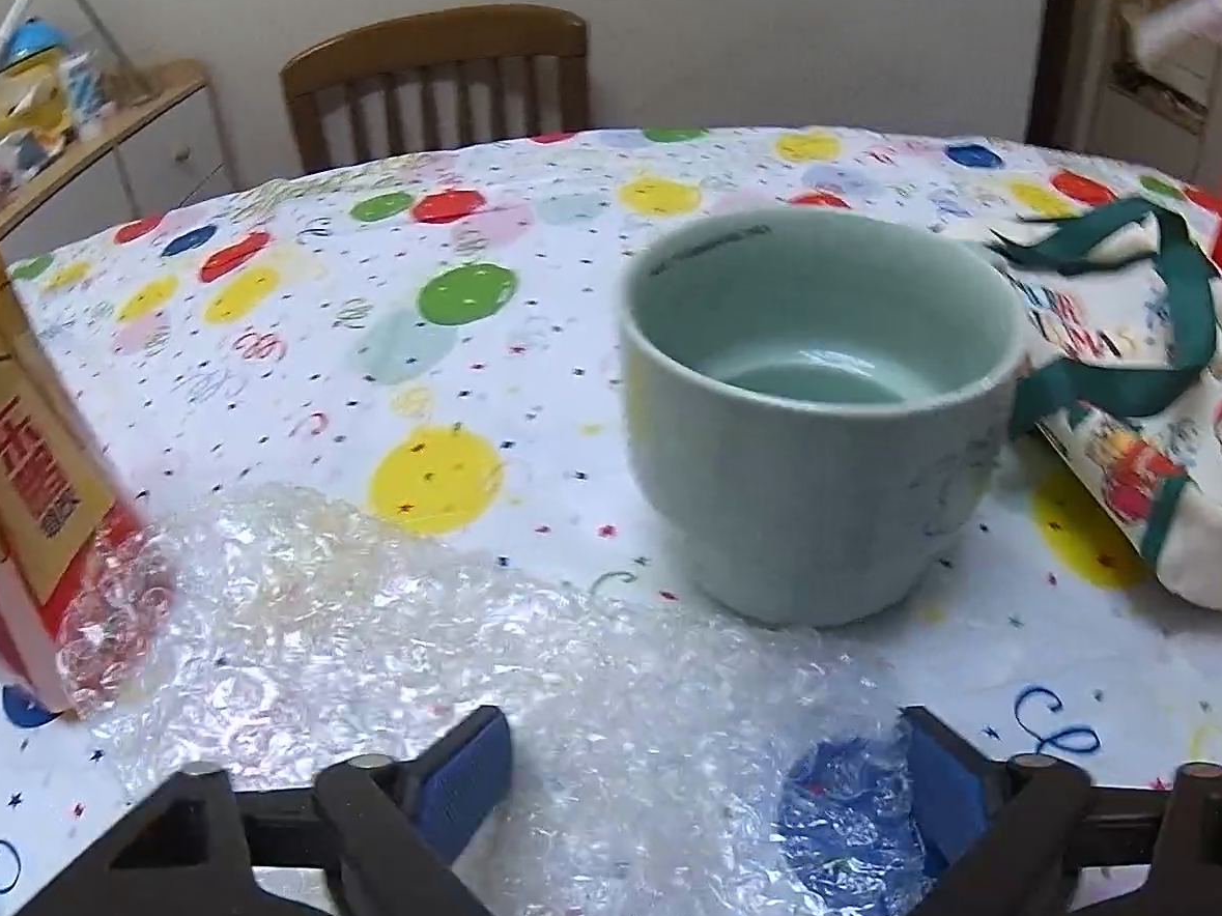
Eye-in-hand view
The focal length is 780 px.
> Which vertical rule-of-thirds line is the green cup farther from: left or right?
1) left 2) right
1)
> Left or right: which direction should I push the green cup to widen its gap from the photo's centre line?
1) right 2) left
1)
